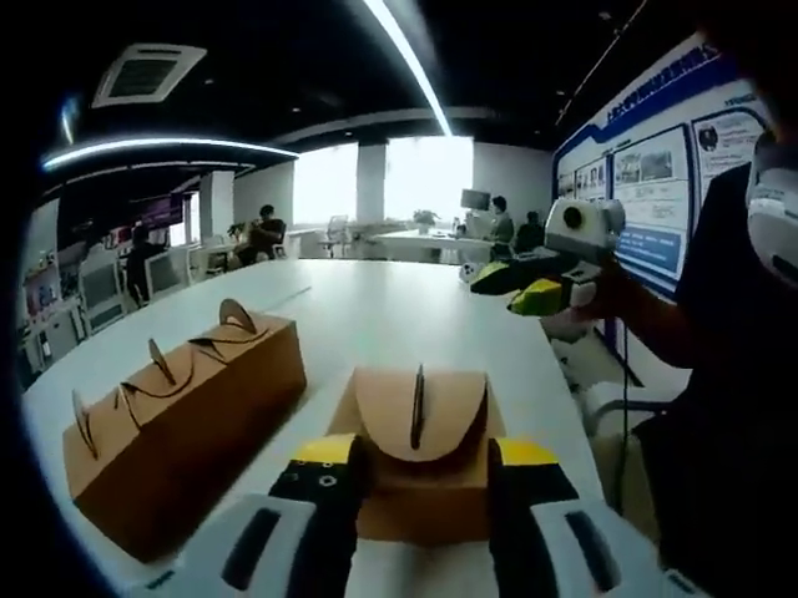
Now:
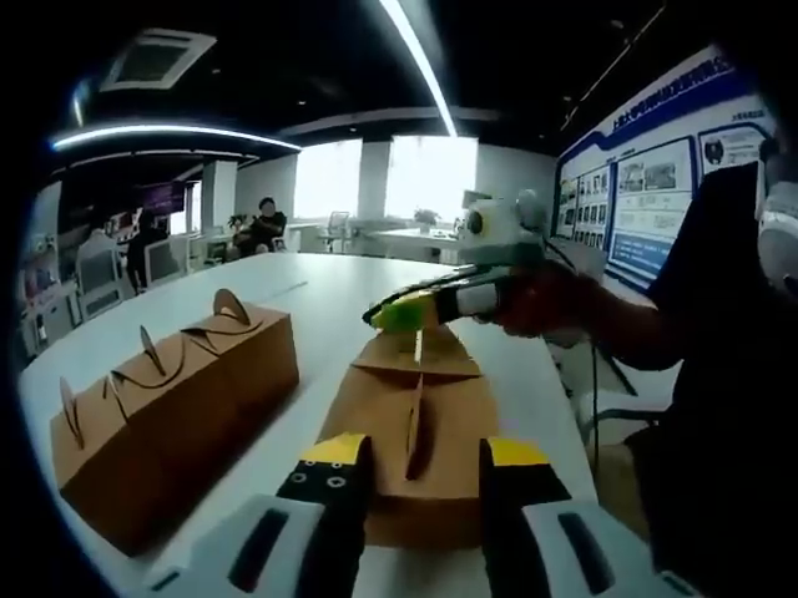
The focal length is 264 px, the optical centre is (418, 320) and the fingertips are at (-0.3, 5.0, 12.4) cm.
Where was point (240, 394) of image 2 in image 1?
[248, 400]
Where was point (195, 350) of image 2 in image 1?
[203, 359]
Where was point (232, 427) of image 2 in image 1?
[241, 433]
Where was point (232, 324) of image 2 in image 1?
[239, 333]
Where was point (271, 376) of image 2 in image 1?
[278, 383]
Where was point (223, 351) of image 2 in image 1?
[231, 360]
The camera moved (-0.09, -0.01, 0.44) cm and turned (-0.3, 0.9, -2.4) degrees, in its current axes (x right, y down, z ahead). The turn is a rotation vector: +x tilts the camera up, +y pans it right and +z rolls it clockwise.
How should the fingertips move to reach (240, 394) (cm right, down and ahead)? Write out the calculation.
Match in image 1: (248, 400)
Lens distortion: too large to triangulate
Depth by eye ≈ 18.9 cm
Right of the camera ≈ -16.0 cm
Down from the camera ≈ 6.6 cm
Offset = (right, down, depth) − fingertips = (-16.0, 6.6, 18.9) − (-0.3, 5.0, 12.4) = (-15.7, 1.6, 6.5) cm
If I closed now, would that point be between the fingertips? no
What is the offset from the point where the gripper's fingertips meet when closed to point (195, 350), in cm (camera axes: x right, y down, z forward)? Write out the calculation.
Match in image 1: (203, 359)
Lens distortion: too large to triangulate
Depth by eye ≈ 15.9 cm
Right of the camera ≈ -18.6 cm
Down from the camera ≈ 2.5 cm
Offset = (right, down, depth) − fingertips = (-18.6, 2.5, 15.9) − (-0.3, 5.0, 12.4) = (-18.3, -2.5, 3.5) cm
If I closed now, would that point be between the fingertips? no
